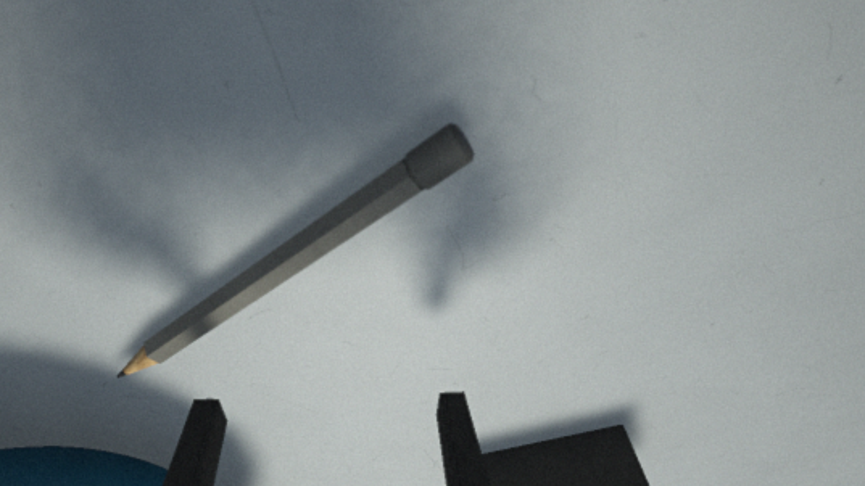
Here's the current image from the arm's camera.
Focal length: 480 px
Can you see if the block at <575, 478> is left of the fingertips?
no
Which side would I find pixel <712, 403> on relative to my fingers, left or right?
right
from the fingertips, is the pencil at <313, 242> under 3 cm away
no
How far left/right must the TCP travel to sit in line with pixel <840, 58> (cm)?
right by 10.9
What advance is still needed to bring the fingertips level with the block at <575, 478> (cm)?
0.9
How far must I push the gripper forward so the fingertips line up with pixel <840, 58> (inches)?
1.0
